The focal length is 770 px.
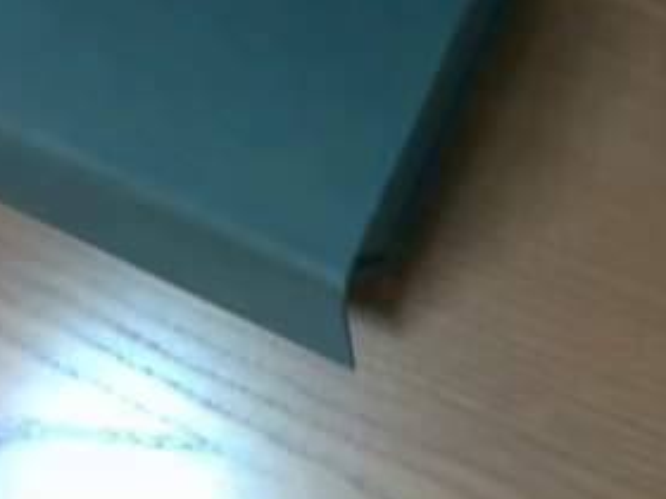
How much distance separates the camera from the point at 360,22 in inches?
5.99

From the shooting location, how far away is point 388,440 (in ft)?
0.798

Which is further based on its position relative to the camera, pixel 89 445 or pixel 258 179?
pixel 89 445

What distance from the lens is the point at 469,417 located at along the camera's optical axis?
9.40 inches

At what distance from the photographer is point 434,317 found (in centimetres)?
24.1

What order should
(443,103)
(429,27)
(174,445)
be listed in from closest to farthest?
(429,27) < (443,103) < (174,445)

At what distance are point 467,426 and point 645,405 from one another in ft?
0.186

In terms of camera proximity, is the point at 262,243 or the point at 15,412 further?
the point at 15,412

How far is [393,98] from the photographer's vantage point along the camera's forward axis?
0.151 meters

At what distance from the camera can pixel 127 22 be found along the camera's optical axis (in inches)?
6.34

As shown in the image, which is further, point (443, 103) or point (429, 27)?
point (443, 103)

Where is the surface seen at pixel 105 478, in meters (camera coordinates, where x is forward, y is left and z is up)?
(0.260, 0.073, -0.076)

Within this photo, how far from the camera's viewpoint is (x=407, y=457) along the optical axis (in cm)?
24.2

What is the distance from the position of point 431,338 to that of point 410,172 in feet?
0.272

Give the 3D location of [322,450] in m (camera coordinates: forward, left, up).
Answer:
(0.247, 0.003, -0.065)

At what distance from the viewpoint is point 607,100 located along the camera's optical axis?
23.1 cm

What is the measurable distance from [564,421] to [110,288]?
151 millimetres

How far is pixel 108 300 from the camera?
10.20 inches

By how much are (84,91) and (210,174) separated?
0.030 meters

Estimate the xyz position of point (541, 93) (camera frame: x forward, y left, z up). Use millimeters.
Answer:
(235, -64, 48)

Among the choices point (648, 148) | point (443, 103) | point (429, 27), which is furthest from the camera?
point (648, 148)

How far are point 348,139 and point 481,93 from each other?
0.099 meters
